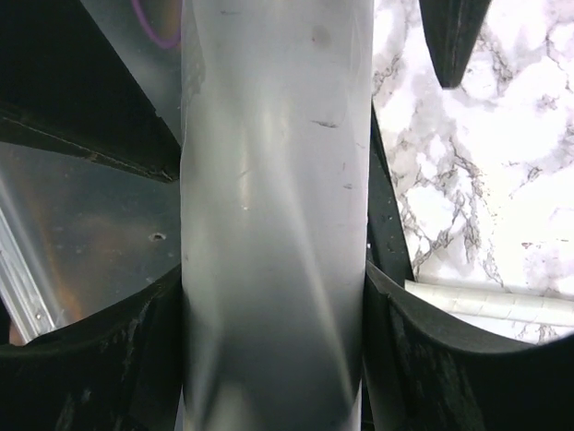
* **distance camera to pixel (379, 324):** 4 inches
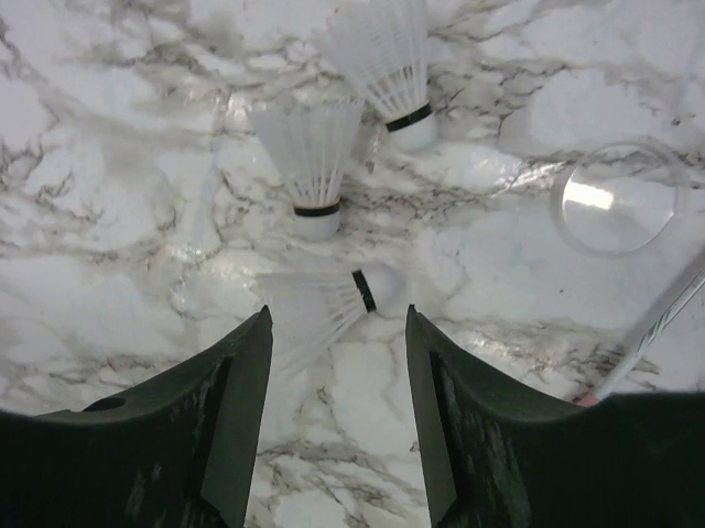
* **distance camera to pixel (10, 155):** 11 inches
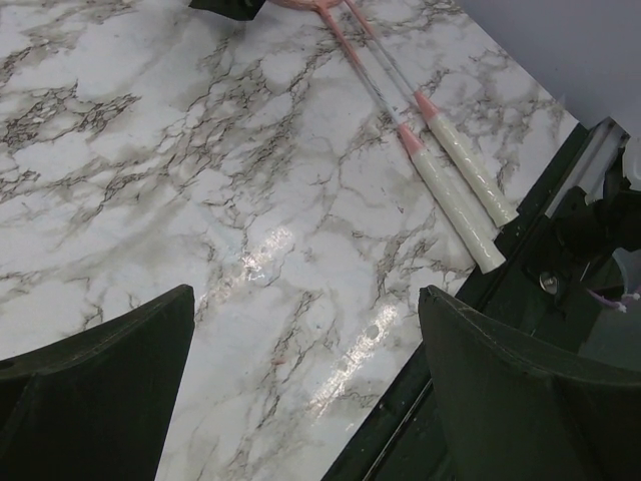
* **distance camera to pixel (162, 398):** 5 inches
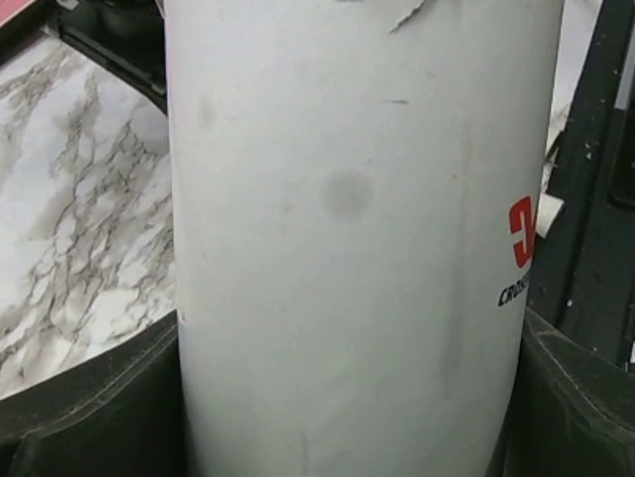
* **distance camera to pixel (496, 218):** 3 inches
